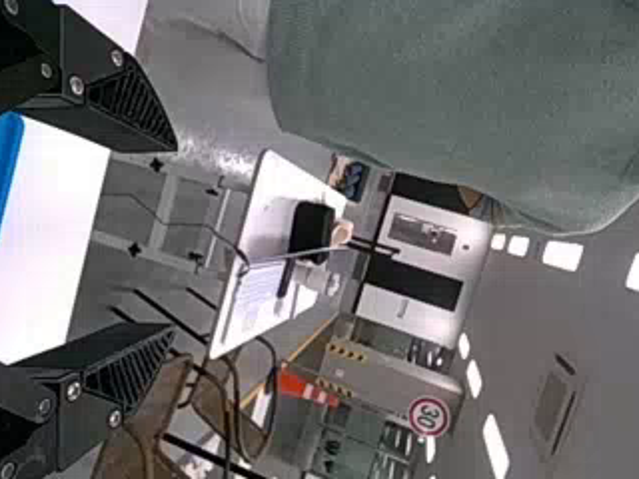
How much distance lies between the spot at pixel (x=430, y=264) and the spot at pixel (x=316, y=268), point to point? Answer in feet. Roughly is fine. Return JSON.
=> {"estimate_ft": 27}
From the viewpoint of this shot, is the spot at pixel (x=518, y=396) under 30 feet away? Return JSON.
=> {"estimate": true}
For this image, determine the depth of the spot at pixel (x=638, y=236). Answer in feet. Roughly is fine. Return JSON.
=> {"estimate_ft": 11}
